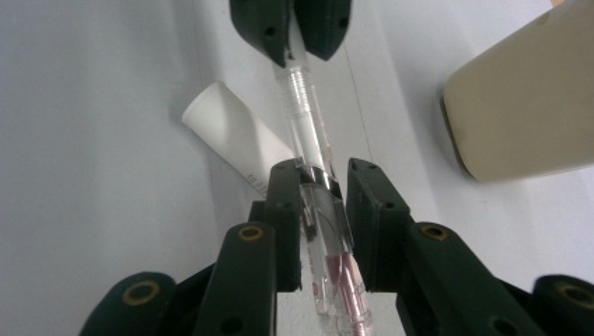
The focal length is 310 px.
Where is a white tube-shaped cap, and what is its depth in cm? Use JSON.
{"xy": [233, 140], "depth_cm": 12.4}
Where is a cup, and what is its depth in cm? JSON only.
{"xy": [523, 105], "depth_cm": 16.1}
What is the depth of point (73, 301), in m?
0.107
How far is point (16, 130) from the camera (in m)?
0.114
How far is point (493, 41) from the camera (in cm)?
26.8
